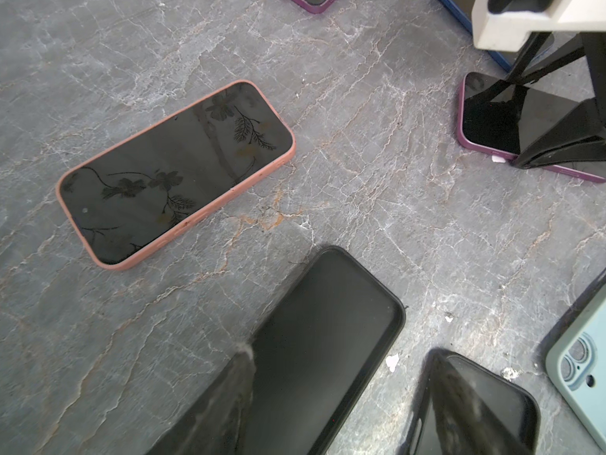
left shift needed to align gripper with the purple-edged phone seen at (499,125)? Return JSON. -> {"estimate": false}
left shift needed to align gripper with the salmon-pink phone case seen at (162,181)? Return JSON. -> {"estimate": true}
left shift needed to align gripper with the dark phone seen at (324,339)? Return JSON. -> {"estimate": true}
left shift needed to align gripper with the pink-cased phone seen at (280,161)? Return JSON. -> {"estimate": true}
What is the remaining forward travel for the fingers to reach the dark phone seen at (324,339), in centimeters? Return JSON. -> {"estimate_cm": 5.9}
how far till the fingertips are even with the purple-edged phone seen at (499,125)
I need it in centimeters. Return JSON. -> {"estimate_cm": 17.4}
